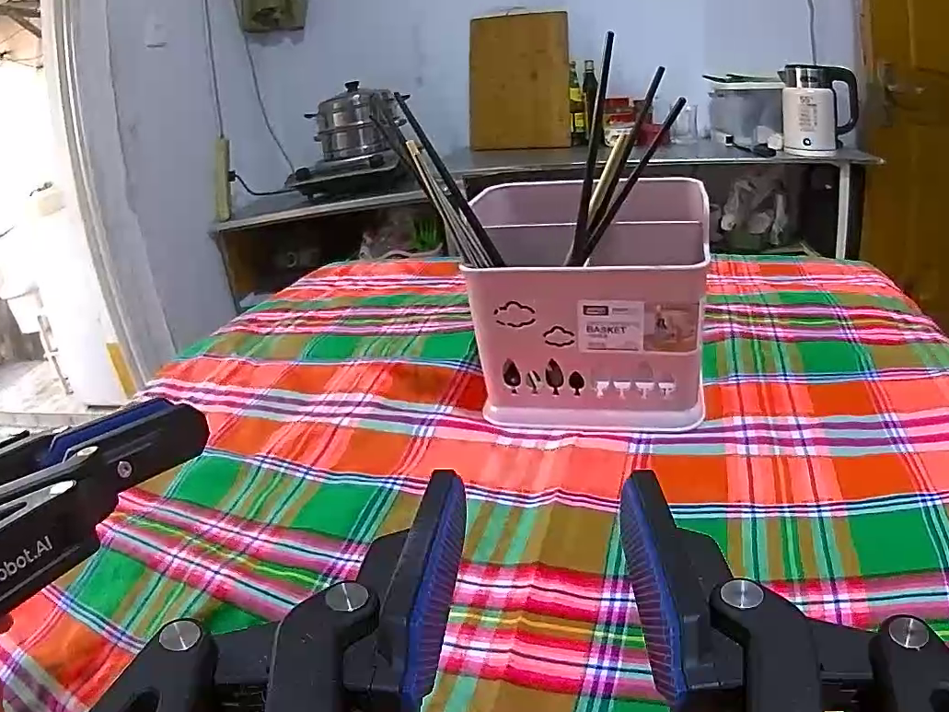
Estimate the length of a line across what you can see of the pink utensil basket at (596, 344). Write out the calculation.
Actual span ≈ 13.9 cm
Opposite edges: (469, 303), (702, 303)
Apparent span = 702 − 469 = 233 px
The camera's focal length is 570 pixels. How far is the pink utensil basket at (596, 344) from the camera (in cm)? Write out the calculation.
Distance = focal length × actual span ÷ apparent span = 570 × 13.9 ÷ 233 = 34.0 cm
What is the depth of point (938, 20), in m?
1.122
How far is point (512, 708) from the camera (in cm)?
19.1
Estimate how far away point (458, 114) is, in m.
1.745
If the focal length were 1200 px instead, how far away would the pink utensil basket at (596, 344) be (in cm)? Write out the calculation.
Distance = focal length × actual span ÷ apparent span = 1200 × 13.9 ÷ 233 = 71.6 cm
